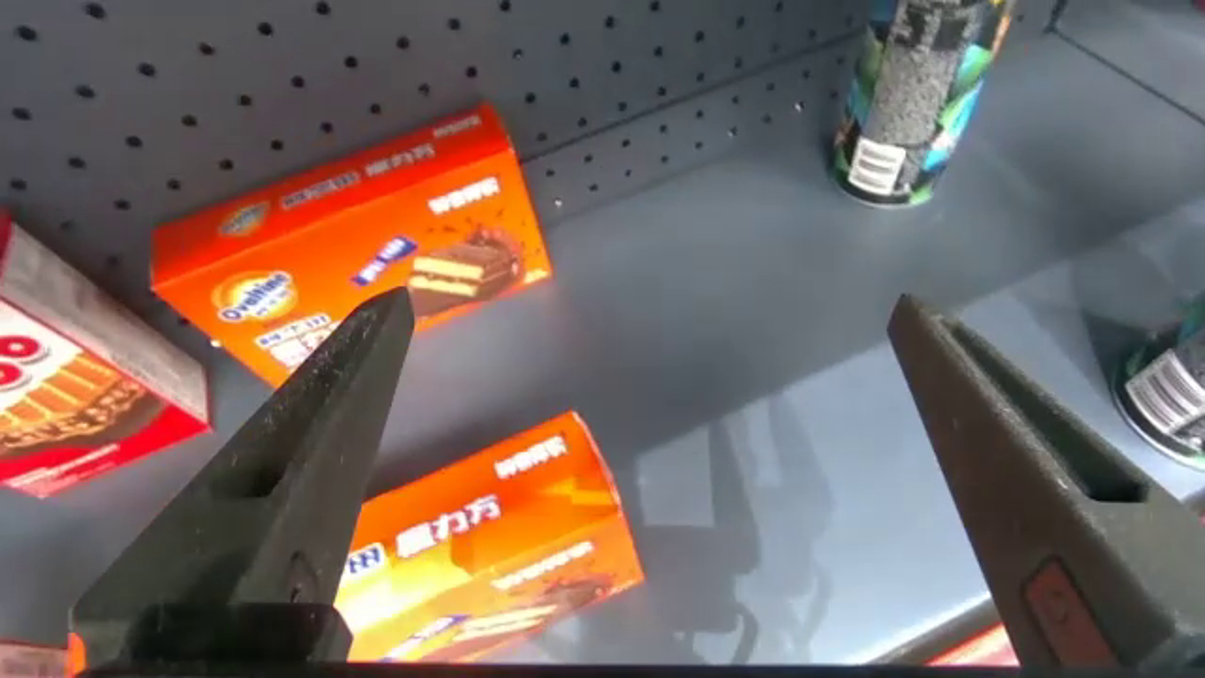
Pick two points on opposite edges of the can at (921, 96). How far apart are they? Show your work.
True size: about 6.2 cm
Edge pixels: (854, 78), (972, 110)
Size in the image = sqrt((972 - 854)^2 + (110 - 78)^2) = 122 px
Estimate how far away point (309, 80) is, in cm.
27.4
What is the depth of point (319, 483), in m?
0.08
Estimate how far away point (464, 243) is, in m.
0.33
